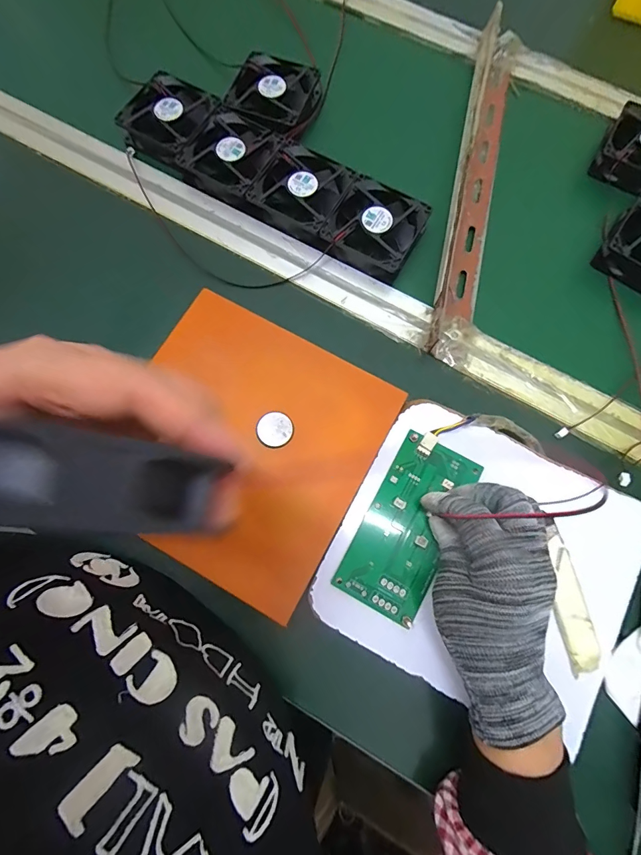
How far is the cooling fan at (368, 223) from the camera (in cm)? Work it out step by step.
Endpoints: (337, 208), (413, 248)
Physical size ≈ 8.2 cm
Size in pixels = √((413 − 337)² + (248 − 208)²) = 86 px
Focal length ≈ 390 px
Depth = focal length × physical size / size in pixels = 390 × 8.2 / 86 = 37.2 cm
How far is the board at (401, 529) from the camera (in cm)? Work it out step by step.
Endpoints: (447, 449), (368, 607)
Physical size ≈ 13.6 cm
Size in pixels = √((447 − 368)² + (607 − 449)²) = 177 px
Depth = focal length × physical size / size in pixels = 390 × 13.6 / 177 = 30.0 cm
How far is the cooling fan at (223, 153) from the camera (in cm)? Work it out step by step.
Endpoints: (252, 121), (204, 192)
Physical size ≈ 8.6 cm
Size in pixels = √((252 − 204)² + (192 − 121)²) = 86 px
Depth = focal length × physical size / size in pixels = 390 × 8.6 / 86 = 39.0 cm
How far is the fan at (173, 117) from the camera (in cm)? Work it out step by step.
Endpoints: (192, 84), (136, 152)
Physical size ≈ 9.1 cm
Size in pixels = √((192 − 136)² + (152 − 84)²) = 88 px
Depth = focal length × physical size / size in pixels = 390 × 9.1 / 88 = 40.3 cm
